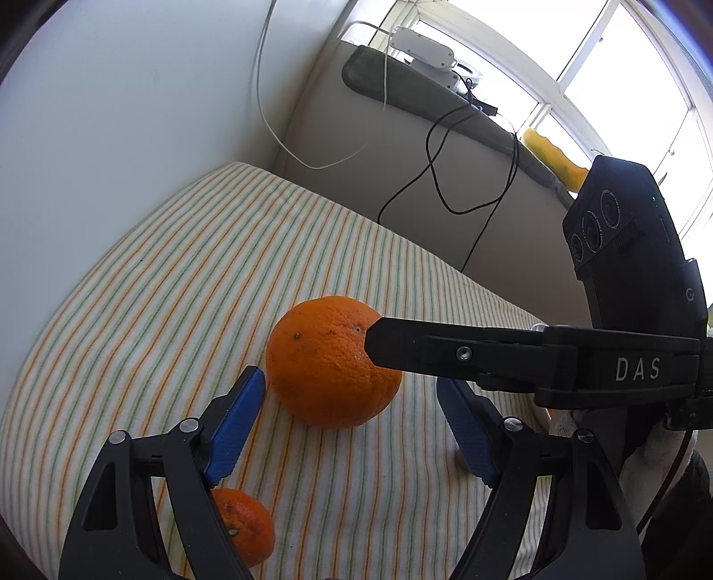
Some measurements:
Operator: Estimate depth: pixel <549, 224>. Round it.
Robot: Estimated at 0.43 m.
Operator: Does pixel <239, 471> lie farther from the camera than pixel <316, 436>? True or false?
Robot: false
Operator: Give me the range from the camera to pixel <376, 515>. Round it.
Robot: Estimated at 0.12 m.
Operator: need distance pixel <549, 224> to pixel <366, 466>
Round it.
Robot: Best guess: 0.54 m.
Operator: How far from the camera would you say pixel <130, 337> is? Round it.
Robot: I'd estimate 0.12 m.
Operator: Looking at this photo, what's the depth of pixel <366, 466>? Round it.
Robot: 0.14 m or so.
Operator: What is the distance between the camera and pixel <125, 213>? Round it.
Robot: It's about 0.14 m away.
